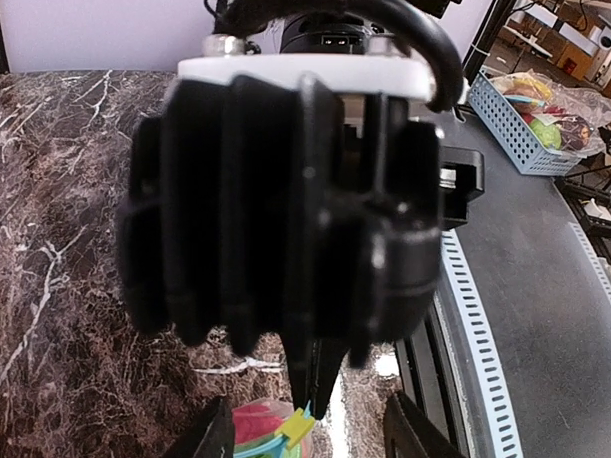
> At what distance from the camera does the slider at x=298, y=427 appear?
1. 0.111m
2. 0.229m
1. 0.111m
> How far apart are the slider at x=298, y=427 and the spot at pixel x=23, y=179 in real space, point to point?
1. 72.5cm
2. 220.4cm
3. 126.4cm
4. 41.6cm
4. 41.6cm
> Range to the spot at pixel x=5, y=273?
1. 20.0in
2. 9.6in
2. 9.6in
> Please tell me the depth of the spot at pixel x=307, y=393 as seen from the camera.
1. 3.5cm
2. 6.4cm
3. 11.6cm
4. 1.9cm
3. 11.6cm
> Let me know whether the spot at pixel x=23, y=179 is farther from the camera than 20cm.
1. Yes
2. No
1. Yes
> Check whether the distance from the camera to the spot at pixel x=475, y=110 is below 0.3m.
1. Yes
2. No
2. No
